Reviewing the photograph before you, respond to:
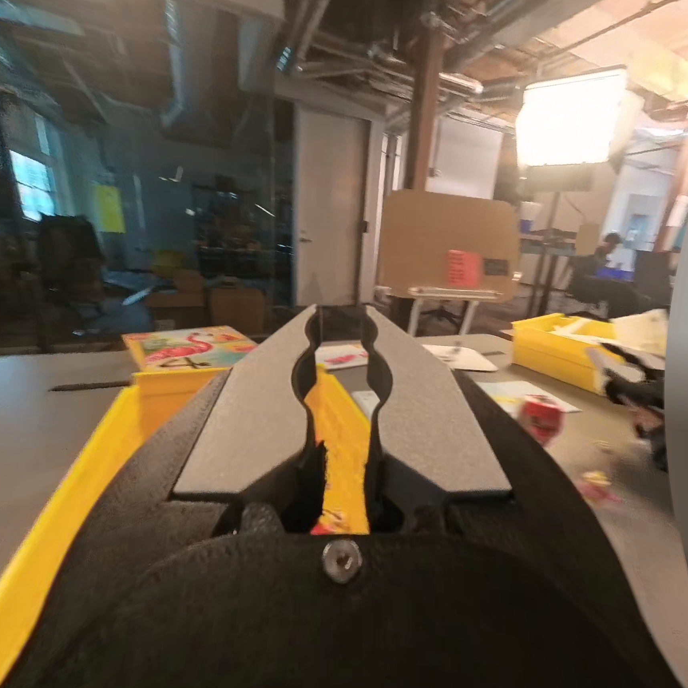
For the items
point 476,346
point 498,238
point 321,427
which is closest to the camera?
point 321,427

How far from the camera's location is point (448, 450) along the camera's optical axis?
72mm

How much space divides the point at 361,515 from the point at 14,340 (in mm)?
3519

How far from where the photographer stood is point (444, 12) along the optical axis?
100.84 inches

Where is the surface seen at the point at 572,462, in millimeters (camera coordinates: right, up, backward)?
(305, -157, -426)

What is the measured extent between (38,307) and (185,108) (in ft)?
15.803

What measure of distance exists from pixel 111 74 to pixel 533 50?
4.940m

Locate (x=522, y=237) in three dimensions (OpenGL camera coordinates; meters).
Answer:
(1.331, 0.790, -2.364)

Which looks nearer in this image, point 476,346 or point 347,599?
point 347,599

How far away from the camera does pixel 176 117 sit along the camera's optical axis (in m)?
4.337

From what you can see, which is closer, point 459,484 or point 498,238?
point 459,484

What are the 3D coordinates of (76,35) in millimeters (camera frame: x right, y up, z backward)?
(-2775, 3215, -3342)

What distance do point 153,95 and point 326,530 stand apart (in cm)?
583.4

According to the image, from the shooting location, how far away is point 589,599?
0.049 meters

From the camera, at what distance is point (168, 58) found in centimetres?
371.3

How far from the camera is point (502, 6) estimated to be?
8.126 ft

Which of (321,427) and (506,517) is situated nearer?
(506,517)

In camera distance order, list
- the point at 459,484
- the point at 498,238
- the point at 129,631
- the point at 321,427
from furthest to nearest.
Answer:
the point at 498,238 → the point at 321,427 → the point at 459,484 → the point at 129,631

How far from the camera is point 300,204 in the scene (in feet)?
13.467

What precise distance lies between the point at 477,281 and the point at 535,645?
784 mm

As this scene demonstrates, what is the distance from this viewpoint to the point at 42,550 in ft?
0.556

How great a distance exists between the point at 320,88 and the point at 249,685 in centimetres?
463.3

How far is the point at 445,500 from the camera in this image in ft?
0.207
